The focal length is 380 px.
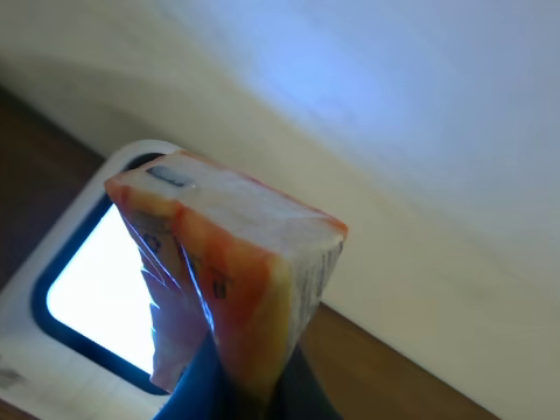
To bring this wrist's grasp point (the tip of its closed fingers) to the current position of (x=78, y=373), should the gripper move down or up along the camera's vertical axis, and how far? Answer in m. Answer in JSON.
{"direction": "down", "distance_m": 0.027}

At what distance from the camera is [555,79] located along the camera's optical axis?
0.462 ft

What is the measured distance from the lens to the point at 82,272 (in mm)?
142

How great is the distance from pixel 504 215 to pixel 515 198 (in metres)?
0.011

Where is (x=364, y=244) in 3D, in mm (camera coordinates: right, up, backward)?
(51, -21, -238)

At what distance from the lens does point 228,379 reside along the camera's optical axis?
0.233ft

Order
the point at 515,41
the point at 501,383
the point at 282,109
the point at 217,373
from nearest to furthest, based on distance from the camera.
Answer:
the point at 217,373
the point at 515,41
the point at 282,109
the point at 501,383

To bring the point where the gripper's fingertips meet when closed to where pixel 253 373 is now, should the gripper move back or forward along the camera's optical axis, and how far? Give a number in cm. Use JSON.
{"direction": "back", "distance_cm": 2.5}

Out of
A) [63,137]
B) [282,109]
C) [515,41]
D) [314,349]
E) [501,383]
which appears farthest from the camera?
[501,383]

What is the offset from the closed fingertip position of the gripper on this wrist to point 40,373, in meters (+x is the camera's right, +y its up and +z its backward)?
(-0.080, -0.026, -0.037)

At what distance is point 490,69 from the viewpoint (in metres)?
0.144

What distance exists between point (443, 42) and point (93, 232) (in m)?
0.152

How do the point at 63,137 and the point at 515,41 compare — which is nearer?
the point at 515,41

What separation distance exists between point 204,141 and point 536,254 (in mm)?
184

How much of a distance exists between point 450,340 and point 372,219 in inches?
5.23

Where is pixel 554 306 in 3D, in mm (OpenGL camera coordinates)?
(155, -55, -227)

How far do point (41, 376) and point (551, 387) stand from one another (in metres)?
0.335

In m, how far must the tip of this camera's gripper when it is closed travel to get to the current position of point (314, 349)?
0.191

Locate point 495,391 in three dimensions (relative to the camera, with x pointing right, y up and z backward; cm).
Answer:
(17.6, -14.9, -32.4)

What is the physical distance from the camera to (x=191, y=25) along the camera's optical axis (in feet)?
0.536

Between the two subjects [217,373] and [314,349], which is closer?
[217,373]

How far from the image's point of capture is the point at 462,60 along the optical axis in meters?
0.144

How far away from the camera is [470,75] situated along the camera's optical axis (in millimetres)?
147

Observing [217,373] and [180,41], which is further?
[180,41]

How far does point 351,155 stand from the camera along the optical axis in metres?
0.191

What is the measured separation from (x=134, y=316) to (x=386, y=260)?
15.7cm

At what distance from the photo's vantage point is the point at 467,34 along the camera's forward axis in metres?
0.138
